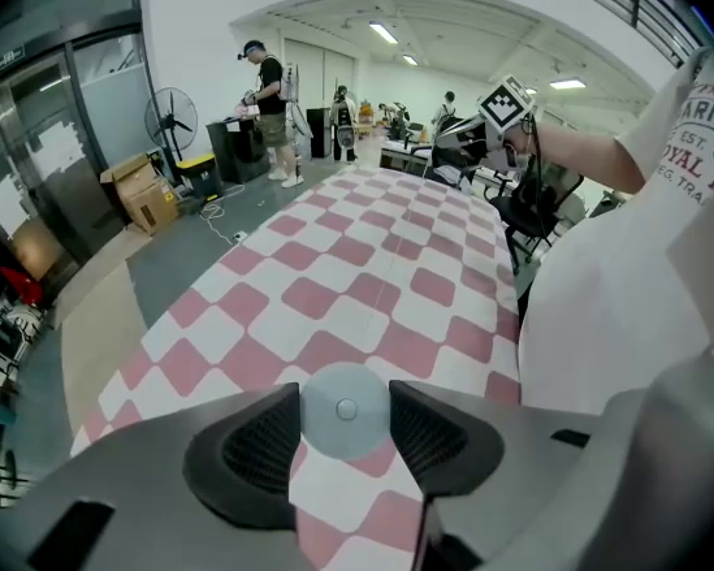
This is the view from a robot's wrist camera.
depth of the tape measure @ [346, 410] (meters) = 0.09
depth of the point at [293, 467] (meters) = 0.17
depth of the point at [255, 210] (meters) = 1.83
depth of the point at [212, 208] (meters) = 1.81
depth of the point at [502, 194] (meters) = 1.67
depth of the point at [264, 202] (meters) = 1.95
